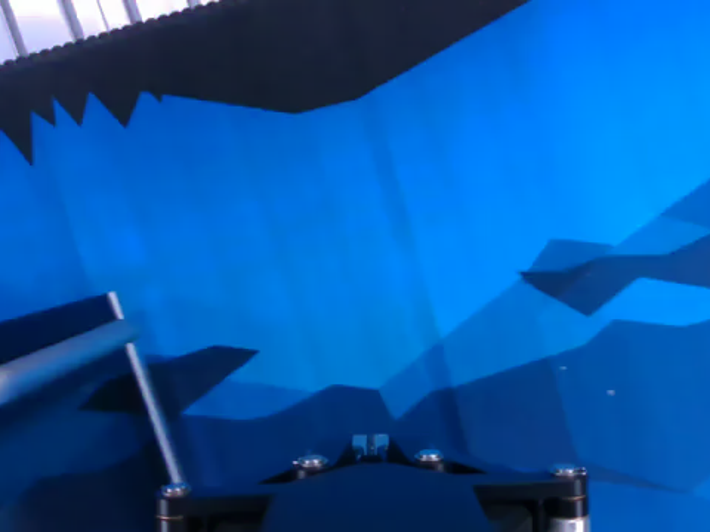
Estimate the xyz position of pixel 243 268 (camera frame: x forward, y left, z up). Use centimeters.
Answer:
(43.7, 7.3, -0.1)

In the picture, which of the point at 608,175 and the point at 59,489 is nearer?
the point at 608,175

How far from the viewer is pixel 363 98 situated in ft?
1.395

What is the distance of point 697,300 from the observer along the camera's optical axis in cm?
42.1

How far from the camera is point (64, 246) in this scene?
1.456ft

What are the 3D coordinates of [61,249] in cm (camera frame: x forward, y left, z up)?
(44.4, 19.1, 1.1)

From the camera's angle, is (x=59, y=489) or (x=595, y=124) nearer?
(x=595, y=124)

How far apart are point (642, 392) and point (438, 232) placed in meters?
0.168

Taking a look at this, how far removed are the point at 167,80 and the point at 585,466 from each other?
36.7 cm

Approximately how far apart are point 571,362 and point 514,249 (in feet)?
0.273

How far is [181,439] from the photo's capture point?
0.447 meters

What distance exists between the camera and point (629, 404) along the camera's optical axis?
427mm

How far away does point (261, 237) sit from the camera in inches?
17.12

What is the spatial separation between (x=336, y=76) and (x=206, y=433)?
0.248 metres

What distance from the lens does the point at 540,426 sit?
0.431 meters

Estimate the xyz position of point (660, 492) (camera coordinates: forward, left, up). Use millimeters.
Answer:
(430, -200, -148)

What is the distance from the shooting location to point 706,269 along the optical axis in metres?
0.419

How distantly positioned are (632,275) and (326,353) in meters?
0.203

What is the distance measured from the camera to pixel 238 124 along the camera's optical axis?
431 millimetres

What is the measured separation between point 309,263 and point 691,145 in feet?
0.827
